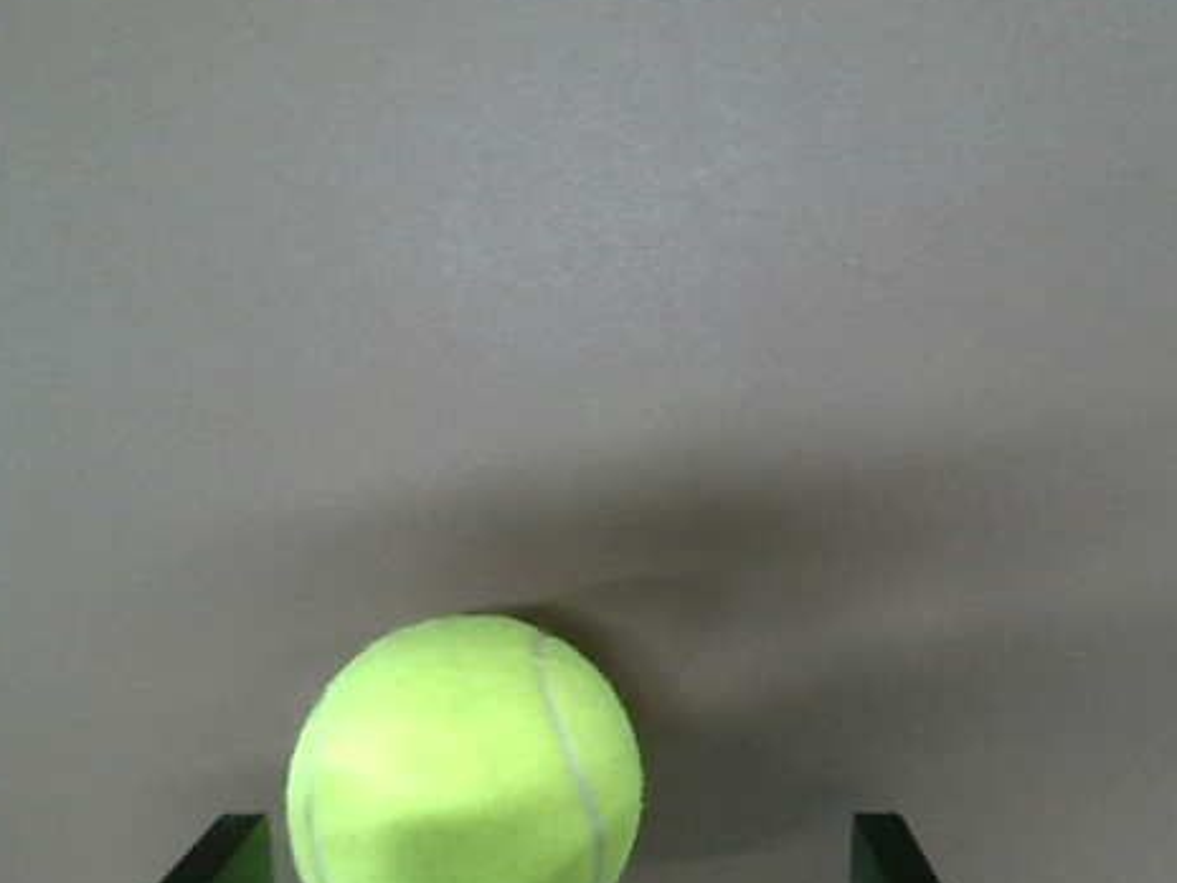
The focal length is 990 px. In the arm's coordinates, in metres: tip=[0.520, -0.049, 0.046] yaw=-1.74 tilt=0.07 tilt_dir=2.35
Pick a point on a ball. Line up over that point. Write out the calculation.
Ball: at (465, 795)
Going straight down, the gripper lands at: (566, 827)
Gap right in the picture: about -0.016 m
Gap up in the picture: about 0.007 m
Picture right, in the arm's axes = (cos(yaw), sin(yaw)) = (cos(-1.74), sin(-1.74)) = (-0.168, -0.986)
Picture up, in the arm's axes = (-sin(yaw), cos(yaw)) = (0.986, -0.168)
Move = gap right * picture right + gap up * picture up = -0.016 * (-0.168, -0.986) + 0.007 * (0.986, -0.168) = (0.010, 0.015) m
Target = tip + move = (0.520, -0.049) + (0.010, 0.015) = (0.530, -0.034) m
Distance to move = sqrt(0.010^2 + 0.015^2) = 0.018 m
Lined up before the move (within 0.02 m)? 0.018 < 0.02, so yes
